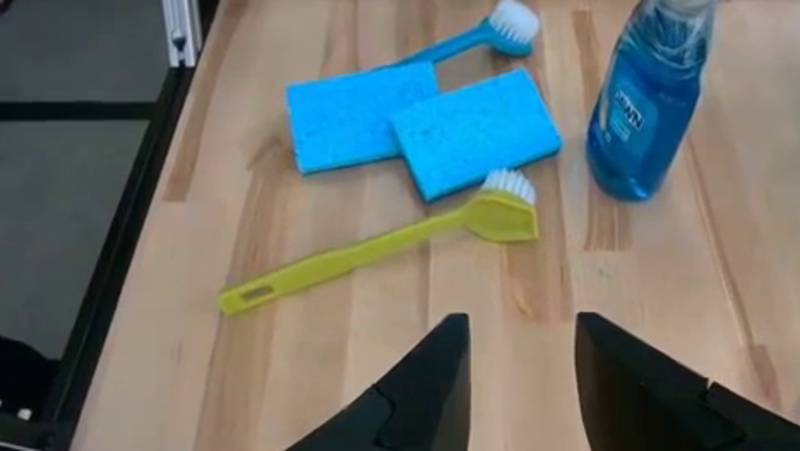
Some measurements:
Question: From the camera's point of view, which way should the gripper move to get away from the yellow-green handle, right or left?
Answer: right

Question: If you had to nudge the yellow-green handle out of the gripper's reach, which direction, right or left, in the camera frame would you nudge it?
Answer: left

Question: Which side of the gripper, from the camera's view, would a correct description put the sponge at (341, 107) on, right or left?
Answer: left

